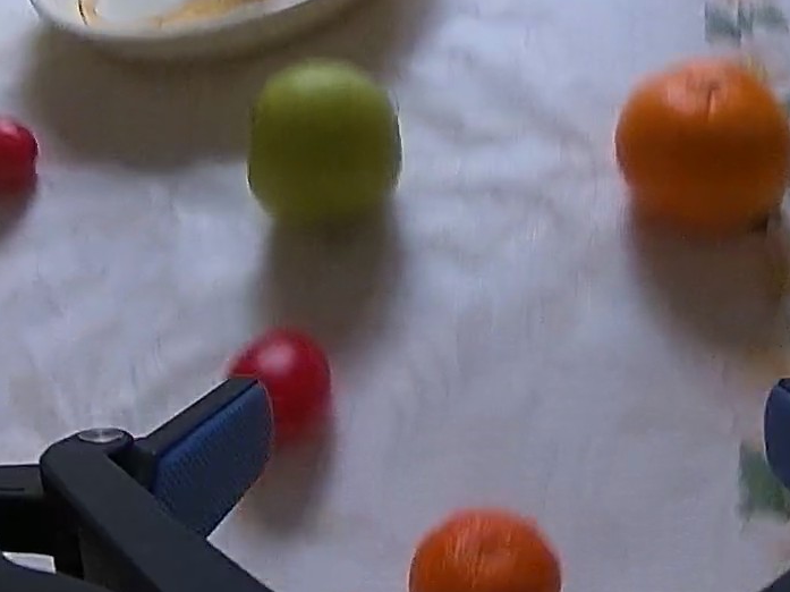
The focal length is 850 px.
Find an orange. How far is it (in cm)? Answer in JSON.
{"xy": [705, 148], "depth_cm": 24.7}
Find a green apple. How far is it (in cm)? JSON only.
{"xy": [321, 126], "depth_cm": 24.9}
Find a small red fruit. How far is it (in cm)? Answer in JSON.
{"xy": [0, 152], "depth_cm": 28.0}
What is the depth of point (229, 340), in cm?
24.8
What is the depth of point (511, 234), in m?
0.273
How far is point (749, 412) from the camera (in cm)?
22.7
